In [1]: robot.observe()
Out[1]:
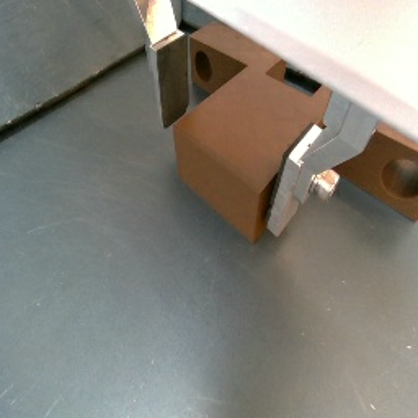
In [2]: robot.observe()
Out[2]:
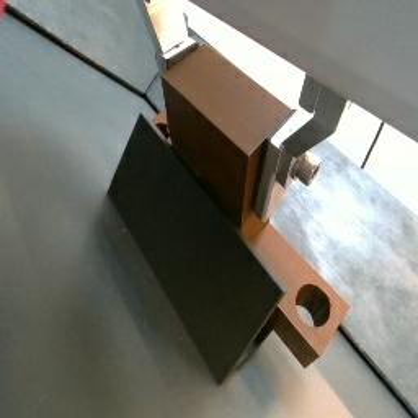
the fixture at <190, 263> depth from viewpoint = 137 millimeters
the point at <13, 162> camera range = 137 millimeters
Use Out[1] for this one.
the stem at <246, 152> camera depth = 129 millimeters
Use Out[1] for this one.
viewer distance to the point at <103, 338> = 115 millimeters
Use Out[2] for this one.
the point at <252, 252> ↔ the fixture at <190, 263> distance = 36 millimeters
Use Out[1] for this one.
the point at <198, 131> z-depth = 140 millimeters
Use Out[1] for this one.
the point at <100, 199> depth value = 159 millimeters
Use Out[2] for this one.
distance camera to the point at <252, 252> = 119 millimeters
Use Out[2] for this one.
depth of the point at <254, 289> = 117 millimeters
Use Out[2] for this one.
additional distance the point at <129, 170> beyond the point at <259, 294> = 50 millimeters
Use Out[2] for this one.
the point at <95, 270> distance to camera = 123 millimeters
